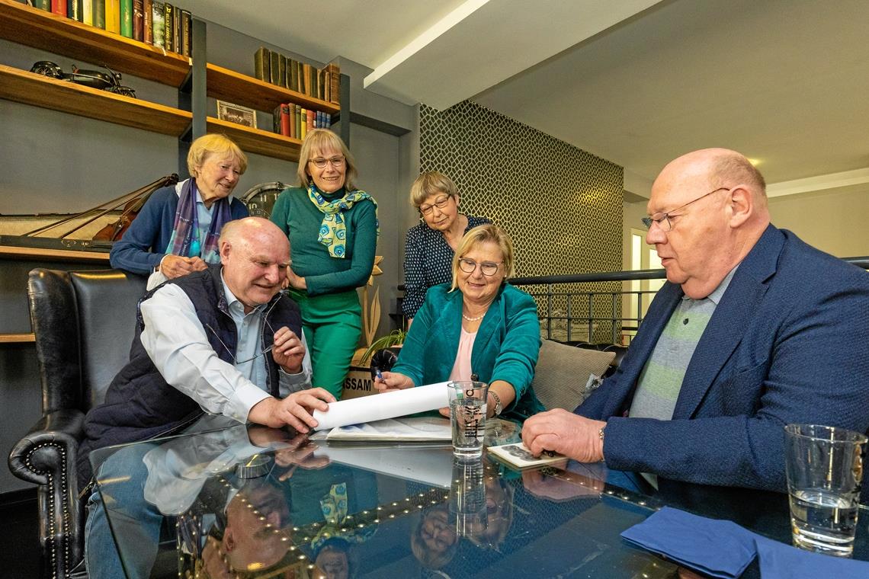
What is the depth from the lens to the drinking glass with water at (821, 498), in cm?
54.2
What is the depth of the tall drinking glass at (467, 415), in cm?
92.5
